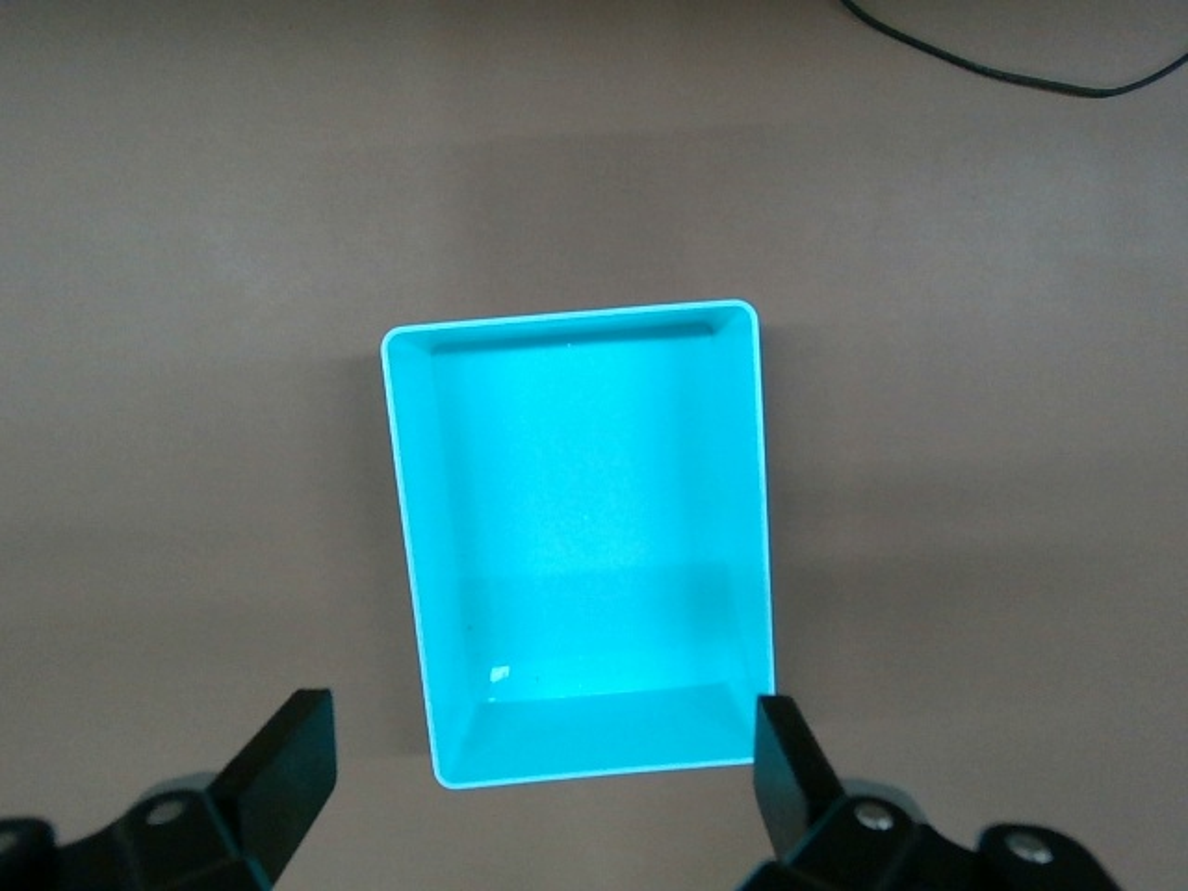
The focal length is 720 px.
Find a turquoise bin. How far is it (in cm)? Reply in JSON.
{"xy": [580, 450], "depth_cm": 56.5}
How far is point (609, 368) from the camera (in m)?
0.558
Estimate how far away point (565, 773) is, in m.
0.496
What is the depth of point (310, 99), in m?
0.528
